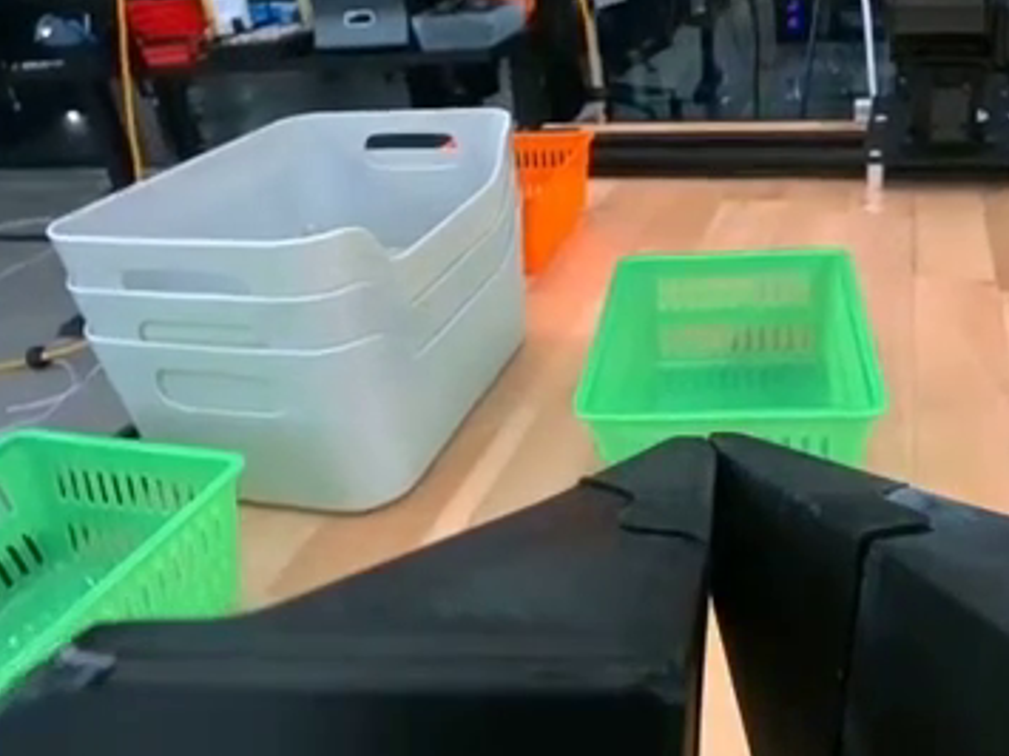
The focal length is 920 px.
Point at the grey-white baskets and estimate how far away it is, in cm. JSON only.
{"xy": [322, 288], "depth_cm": 34.1}
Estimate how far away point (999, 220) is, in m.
0.649
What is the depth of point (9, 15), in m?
2.131
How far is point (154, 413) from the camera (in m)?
0.392
